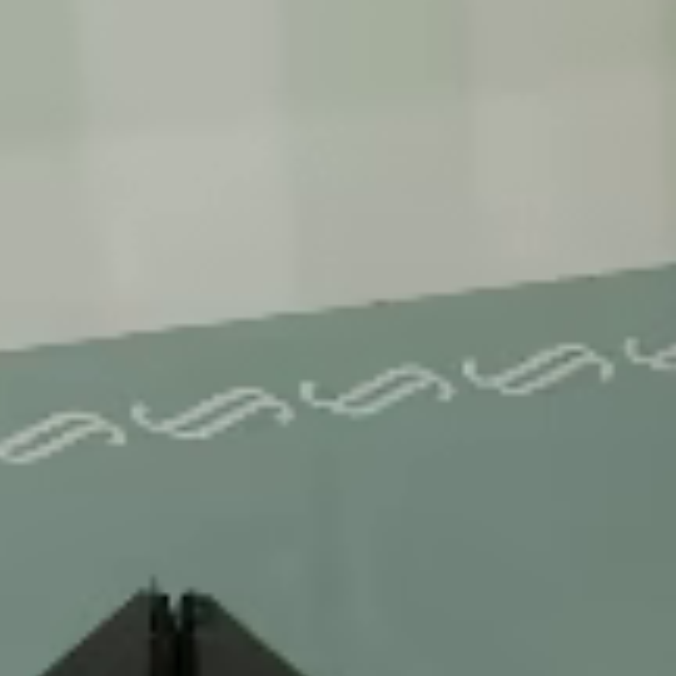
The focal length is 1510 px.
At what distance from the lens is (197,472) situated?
31.7 centimetres

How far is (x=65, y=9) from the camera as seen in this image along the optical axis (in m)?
0.30

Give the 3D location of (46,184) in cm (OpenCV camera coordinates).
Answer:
(-5.9, -3.1, 30.1)

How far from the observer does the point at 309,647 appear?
1.080 ft

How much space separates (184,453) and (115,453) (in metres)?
0.01

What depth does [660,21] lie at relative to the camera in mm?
328

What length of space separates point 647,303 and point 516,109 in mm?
52

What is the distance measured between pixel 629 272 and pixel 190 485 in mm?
106

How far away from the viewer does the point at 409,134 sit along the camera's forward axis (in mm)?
318

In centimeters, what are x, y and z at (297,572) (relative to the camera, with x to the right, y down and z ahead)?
(-0.9, 5.1, 32.6)

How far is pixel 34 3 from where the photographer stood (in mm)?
296

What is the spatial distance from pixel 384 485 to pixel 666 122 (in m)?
0.10

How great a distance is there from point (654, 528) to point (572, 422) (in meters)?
0.03

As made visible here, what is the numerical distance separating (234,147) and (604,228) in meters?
0.08

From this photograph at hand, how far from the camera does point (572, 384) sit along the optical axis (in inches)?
13.20

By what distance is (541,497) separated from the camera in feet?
1.11

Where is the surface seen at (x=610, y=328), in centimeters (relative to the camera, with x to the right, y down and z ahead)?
(5.9, -0.2, 33.5)

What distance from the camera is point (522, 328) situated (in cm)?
33.1
